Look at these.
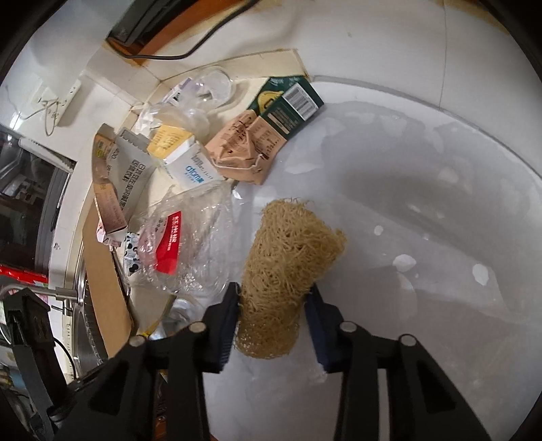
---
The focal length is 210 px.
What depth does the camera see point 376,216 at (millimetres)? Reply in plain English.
Estimated at 132 mm.
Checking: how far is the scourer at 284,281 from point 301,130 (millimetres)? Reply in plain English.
approx 145 mm
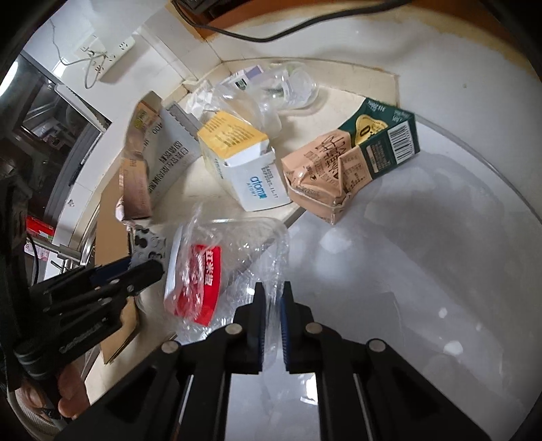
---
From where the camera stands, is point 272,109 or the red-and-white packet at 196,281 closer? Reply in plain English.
It's the red-and-white packet at 196,281.
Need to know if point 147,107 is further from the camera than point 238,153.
yes
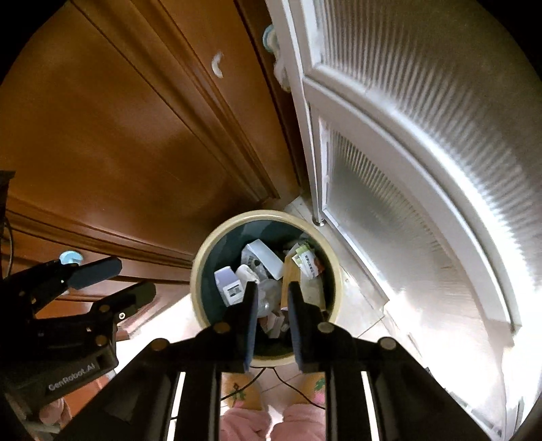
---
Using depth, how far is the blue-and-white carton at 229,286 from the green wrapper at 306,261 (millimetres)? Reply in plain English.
Close to 142 mm.
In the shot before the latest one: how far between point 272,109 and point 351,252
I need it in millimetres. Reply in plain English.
About 162 mm apart.
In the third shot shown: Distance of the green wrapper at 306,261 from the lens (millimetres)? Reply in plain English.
Depth: 371 mm.
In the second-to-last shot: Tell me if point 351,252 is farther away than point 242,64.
no
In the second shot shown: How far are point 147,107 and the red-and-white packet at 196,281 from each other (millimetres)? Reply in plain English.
It's about 204 mm.
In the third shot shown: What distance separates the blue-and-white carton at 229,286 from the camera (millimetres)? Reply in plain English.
Somewhere near 334 mm.
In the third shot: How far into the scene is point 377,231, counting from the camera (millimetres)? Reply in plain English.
The depth is 256 mm.
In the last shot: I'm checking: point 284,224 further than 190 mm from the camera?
yes
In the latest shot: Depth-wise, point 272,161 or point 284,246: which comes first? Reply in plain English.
Point 272,161 is in front.
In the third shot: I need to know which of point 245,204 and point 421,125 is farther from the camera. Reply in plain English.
Point 245,204 is further away.
